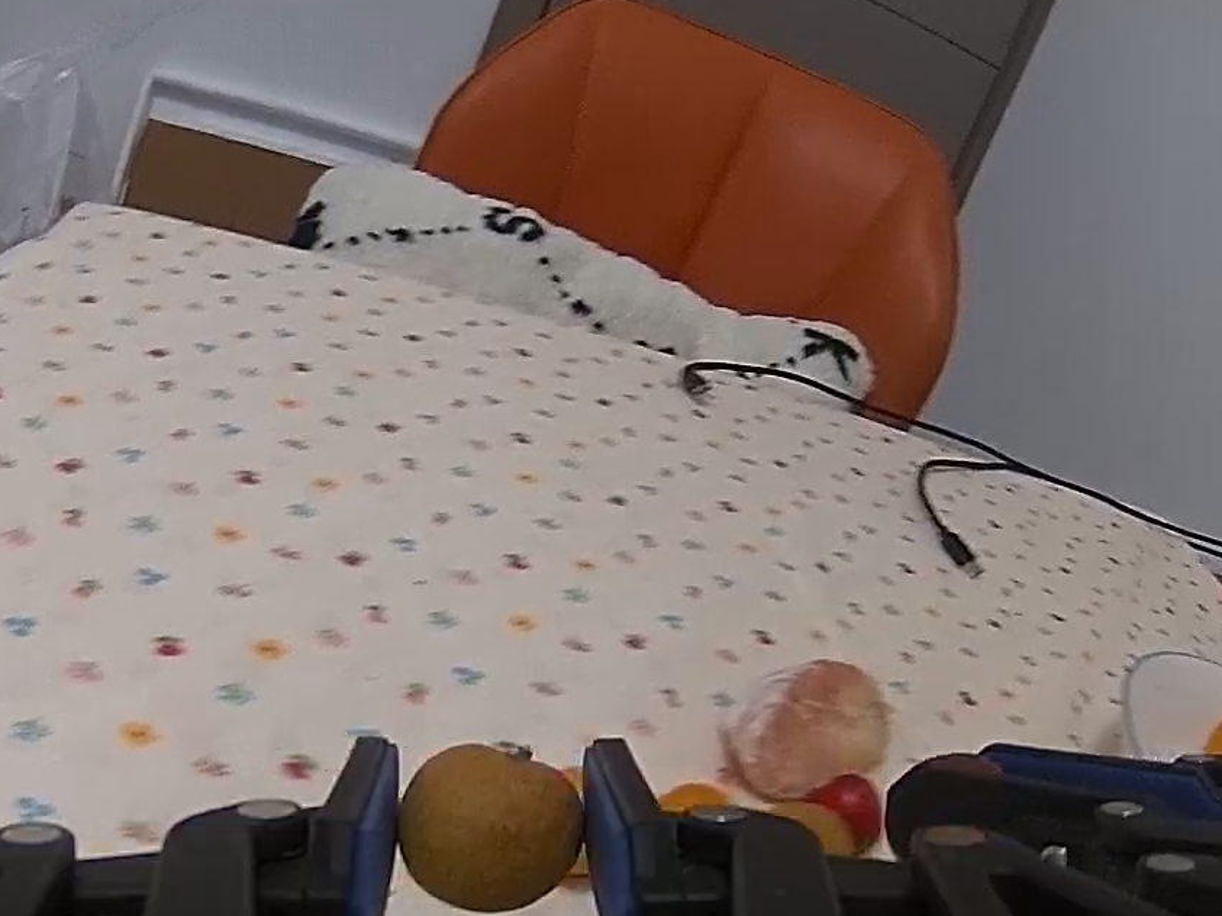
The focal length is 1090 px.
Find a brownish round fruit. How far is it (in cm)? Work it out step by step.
Pixel: (487, 825)
Edge pixels: (464, 907), (512, 755)
Span in pixels = √((512 - 464)² + (907 - 755)²) = 159 px
True span ≈ 2.2 cm
Depth = focal length · true span / span in pixels = 1090 · 2.2 / 159 = 15.1 cm
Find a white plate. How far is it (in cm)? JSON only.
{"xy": [1171, 702], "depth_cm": 36.7}
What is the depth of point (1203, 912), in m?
0.10
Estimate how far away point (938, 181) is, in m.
0.86
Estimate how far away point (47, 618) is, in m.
0.25
